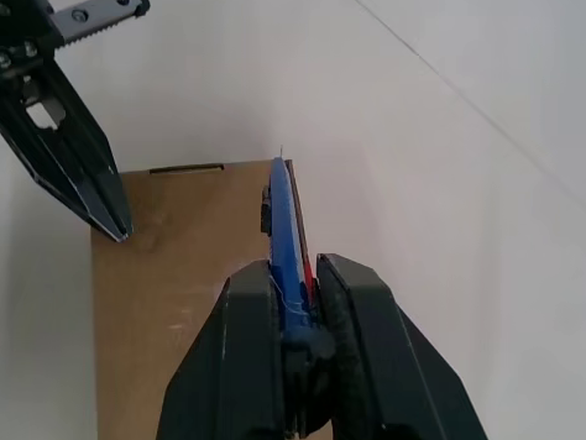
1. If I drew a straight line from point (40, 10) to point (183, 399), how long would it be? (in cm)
16.4 cm.
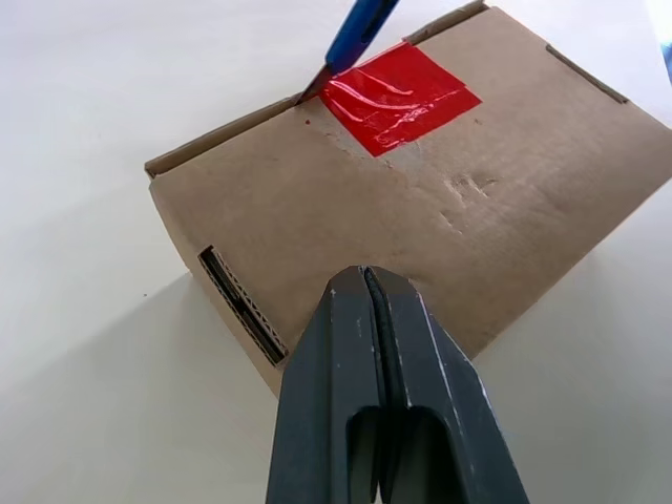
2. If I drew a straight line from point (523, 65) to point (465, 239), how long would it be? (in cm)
7.9 cm.
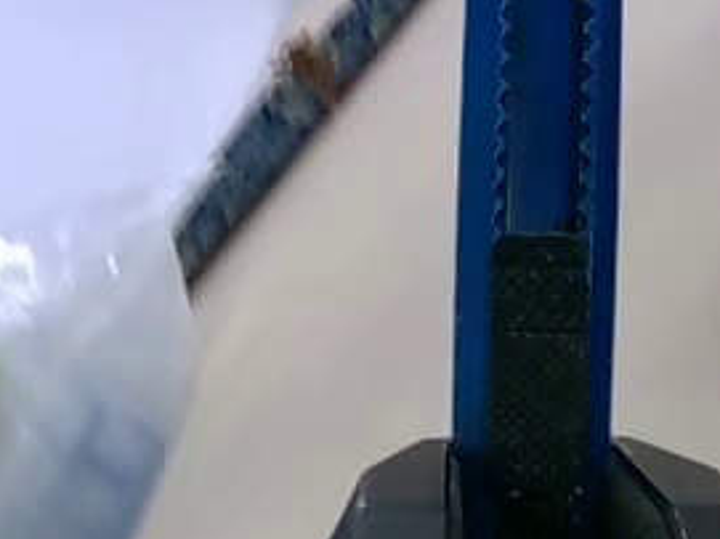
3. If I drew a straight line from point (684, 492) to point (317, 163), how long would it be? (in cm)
61.3 cm.
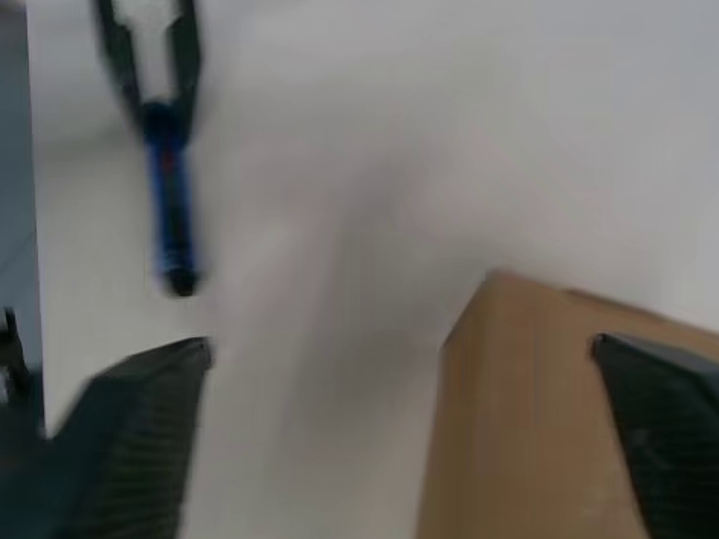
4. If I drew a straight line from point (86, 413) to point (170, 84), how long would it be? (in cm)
23.5 cm.
